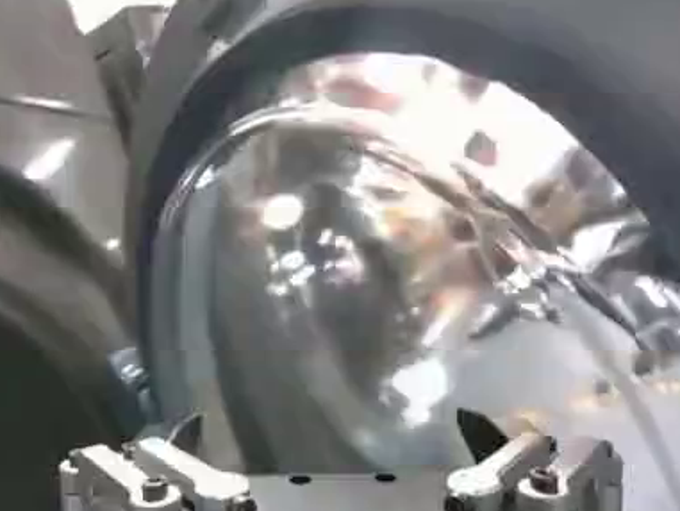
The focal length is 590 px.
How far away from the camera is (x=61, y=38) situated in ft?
1.787

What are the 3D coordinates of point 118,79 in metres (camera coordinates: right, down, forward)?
(-0.255, -0.202, 0.674)

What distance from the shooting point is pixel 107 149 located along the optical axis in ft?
1.829

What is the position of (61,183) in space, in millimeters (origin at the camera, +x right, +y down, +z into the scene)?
(-231, -60, 478)

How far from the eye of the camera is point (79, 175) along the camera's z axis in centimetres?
50.4

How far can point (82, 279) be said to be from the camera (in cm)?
47.0

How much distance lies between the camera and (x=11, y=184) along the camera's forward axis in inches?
17.00

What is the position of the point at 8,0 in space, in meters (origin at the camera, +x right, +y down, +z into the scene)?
(-0.282, -0.216, 0.493)

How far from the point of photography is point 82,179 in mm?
505

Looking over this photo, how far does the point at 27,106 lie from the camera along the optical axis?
47.8 cm

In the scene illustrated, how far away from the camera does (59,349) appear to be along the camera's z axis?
0.442 m

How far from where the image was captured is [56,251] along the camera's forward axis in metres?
0.458
